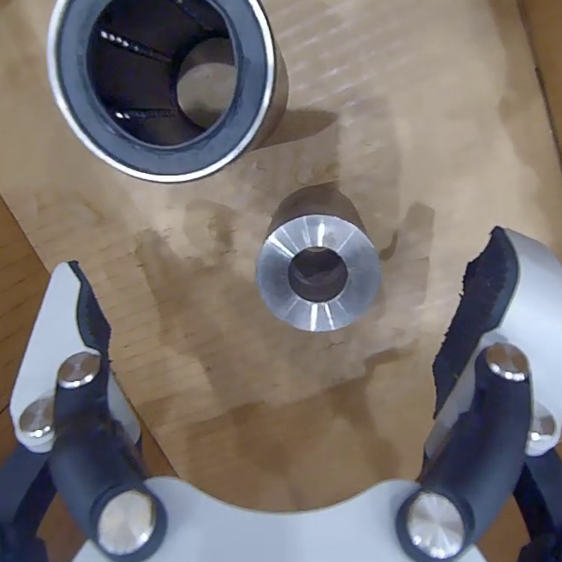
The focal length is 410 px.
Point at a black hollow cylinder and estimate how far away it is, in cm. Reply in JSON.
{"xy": [140, 12], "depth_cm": 9.5}
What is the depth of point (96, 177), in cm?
16.5
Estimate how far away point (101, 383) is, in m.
0.08
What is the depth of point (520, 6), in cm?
13.9
